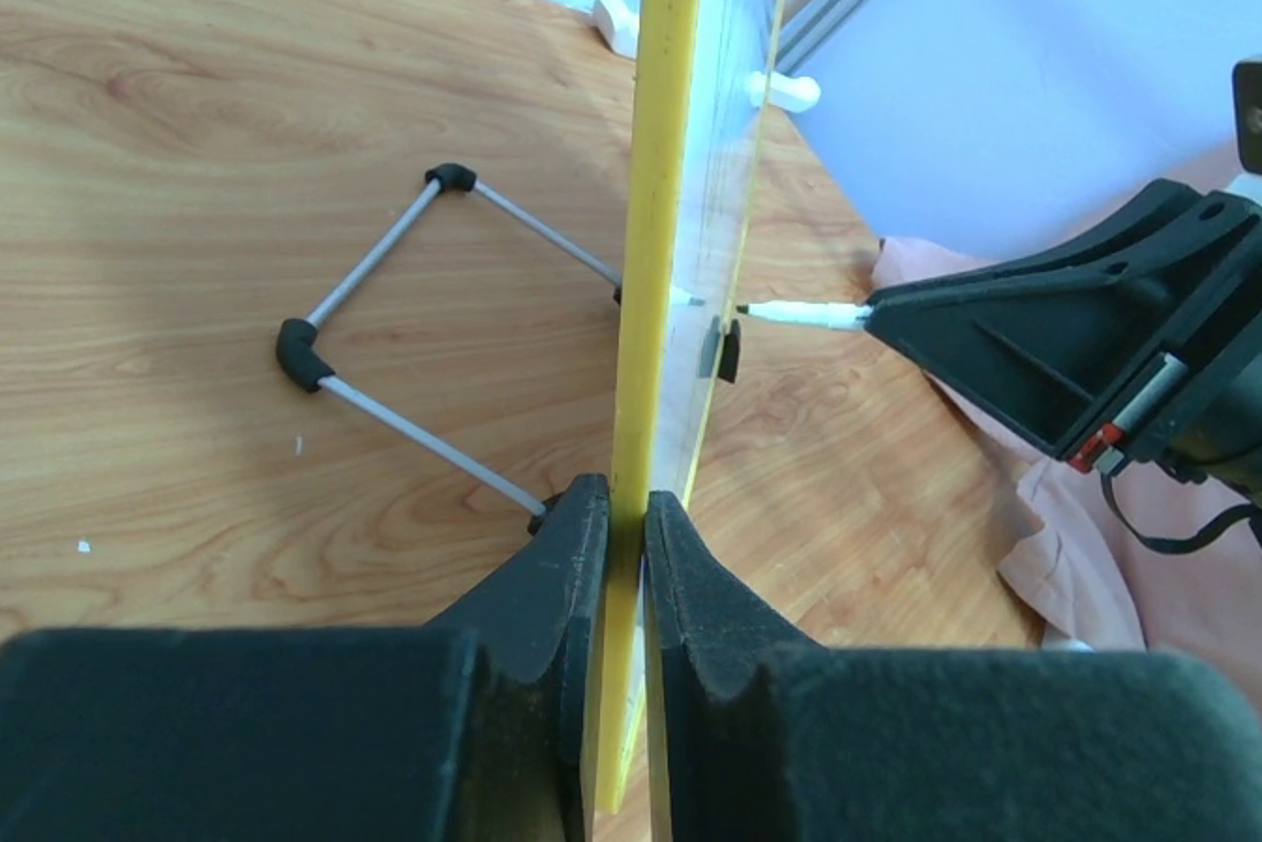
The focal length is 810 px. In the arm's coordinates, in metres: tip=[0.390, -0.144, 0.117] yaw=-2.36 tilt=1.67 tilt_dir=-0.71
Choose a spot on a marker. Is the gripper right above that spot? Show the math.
Marker: pixel (833, 315)
Going straight down, the gripper lands at: (371, 712)
Offset right in the picture ~ 0.098 m
Offset up in the picture ~ 0.144 m
Picture right, in the arm's axes = (cos(yaw), sin(yaw)) = (cos(-2.36), sin(-2.36)) = (-0.710, -0.704)
Picture up, in the arm's axes = (-sin(yaw), cos(yaw)) = (0.704, -0.710)
Move = offset right * picture right + offset up * picture up = 0.098 * (-0.710, -0.704) + 0.144 * (0.704, -0.710) = (0.032, -0.171) m
Goal = tip + move = (0.390, -0.144) + (0.032, -0.171) = (0.422, -0.315) m
Distance to move = sqrt(0.032**2 + (-0.171)**2) = 0.174 m
Lined up (within 0.02 m)? 0.174 >= 0.02, so no
